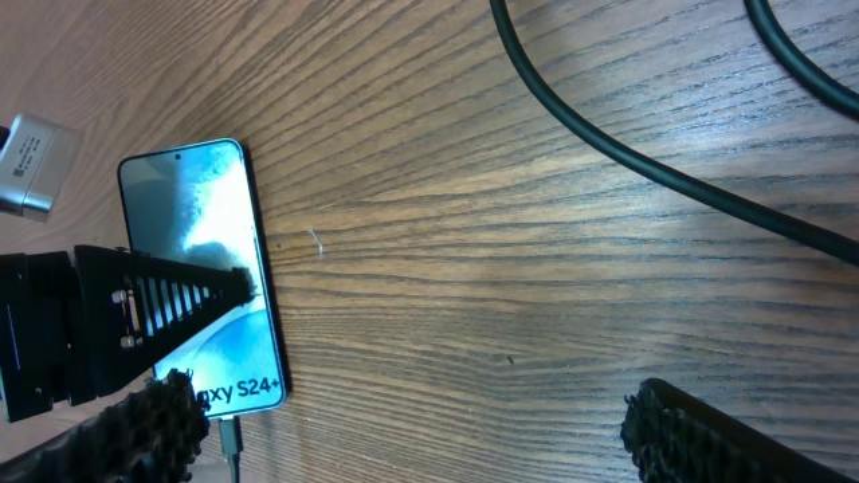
the phone distance (gripper tips): 22.2cm.
